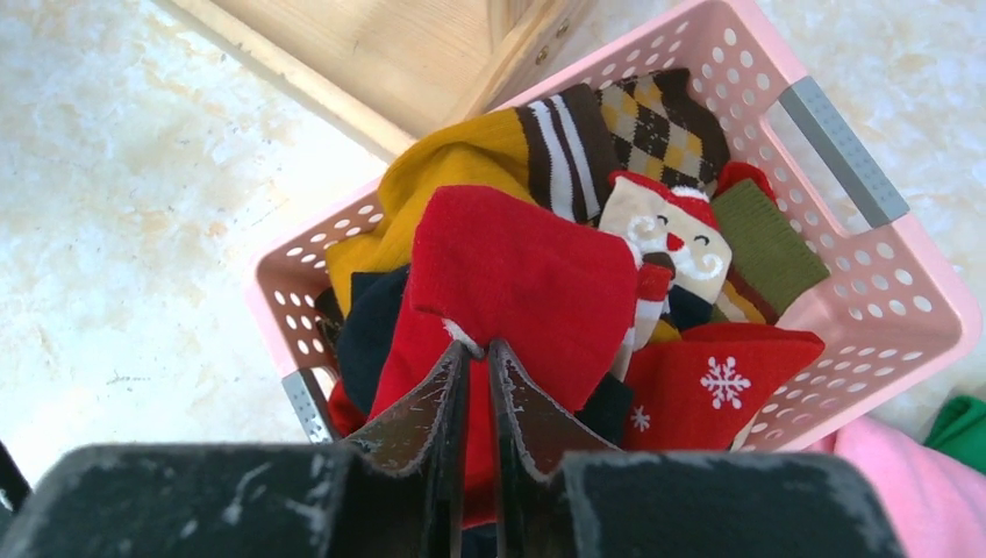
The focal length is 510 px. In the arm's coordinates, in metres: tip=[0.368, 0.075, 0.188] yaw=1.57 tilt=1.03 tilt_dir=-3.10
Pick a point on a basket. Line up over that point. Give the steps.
Basket: pixel (892, 313)
Going straight down, the gripper lands at: (504, 358)
Gap right in the image: about 0.202 m
Gap up in the image: about 0.022 m
Image right, in the arm's axes = (cos(yaw), sin(yaw)) = (cos(1.57), sin(1.57)) = (0.001, 1.000)
Image up, in the arm's axes = (-sin(yaw), cos(yaw)) = (-1.000, 0.001)
Move = gap right * image right + gap up * image up = 0.202 * (0.001, 1.000) + 0.022 * (-1.000, 0.001) = (-0.022, 0.202) m
New position = tip + move = (0.368, 0.075) + (-0.022, 0.202) = (0.346, 0.277) m
Length of the move = sqrt((-0.022)^2 + 0.202^2) = 0.203 m
Lined up before moving (within 0.02 m)? 0.203 >= 0.02, so no
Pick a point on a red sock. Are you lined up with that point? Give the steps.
Red sock: pixel (704, 378)
Going straight down, the gripper lands at: (504, 358)
Gap right in the image: about 0.095 m
Gap up in the image: about -0.010 m
Image right, in the arm's axes = (cos(yaw), sin(yaw)) = (cos(1.57), sin(1.57)) = (0.001, 1.000)
Image up, in the arm's axes = (-sin(yaw), cos(yaw)) = (-1.000, 0.001)
Move = gap right * image right + gap up * image up = 0.095 * (0.001, 1.000) + (-0.010) * (-1.000, 0.001) = (0.010, 0.095) m
New position = tip + move = (0.368, 0.075) + (0.010, 0.095) = (0.378, 0.170) m
Length of the move = sqrt(0.010^2 + 0.095^2) = 0.096 m
Lined up (within 0.02 m)? 0.096 >= 0.02, so no
